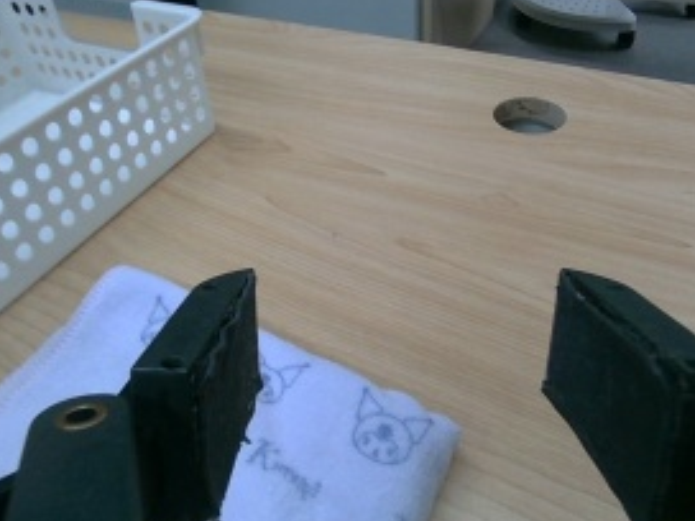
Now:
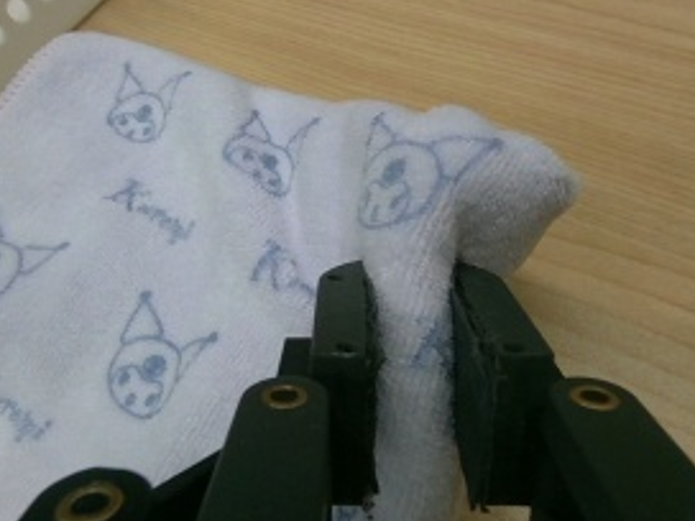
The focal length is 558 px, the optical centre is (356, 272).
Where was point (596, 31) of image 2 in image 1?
[467, 285]
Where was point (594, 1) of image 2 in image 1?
[466, 262]
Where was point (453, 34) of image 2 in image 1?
[373, 277]
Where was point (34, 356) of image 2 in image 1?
hidden
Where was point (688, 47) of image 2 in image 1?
[524, 301]
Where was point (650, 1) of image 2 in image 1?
[501, 265]
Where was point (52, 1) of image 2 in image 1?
[70, 225]
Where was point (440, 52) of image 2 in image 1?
[364, 291]
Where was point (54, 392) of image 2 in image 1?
out of view
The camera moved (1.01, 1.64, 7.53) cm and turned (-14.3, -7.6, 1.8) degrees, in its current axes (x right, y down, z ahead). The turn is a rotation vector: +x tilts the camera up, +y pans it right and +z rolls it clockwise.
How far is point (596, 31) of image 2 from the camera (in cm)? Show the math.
Same point in image 1: (467, 285)
Lens distortion: small
Corrected for the turn = (467, 285) rotated by (14.3, 7.6, -1.8) degrees = (549, 136)
Disparity in y = 136 - 31 = 105 px
Pixels from centre = 136 - 272 = -136 px
Depth = (focal length * move down - pixels from centre * move ahead) / disparity = (558 * 1.64 - (-136) * 7.53) / 105 = (915.12 - (-1024.08)) / 105 = 1939.2 / 105 = 18.5 cm
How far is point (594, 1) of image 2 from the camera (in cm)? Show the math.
Same point in image 1: (466, 262)
Lens distortion: small
Corrected for the turn = (466, 262) rotated by (14.3, 7.6, -1.8) degrees = (549, 111)
Disparity in y = 111 - 1 = 110 px
Pixels from centre = 111 - 272 = -161 px
Depth = (focal length * move down - pixels from centre * move ahead) / disparity = (558 * 1.64 - (-161) * 7.53) / 110 = (915.12 - (-1212.33)) / 110 = 2127.45 / 110 = 19.3 cm
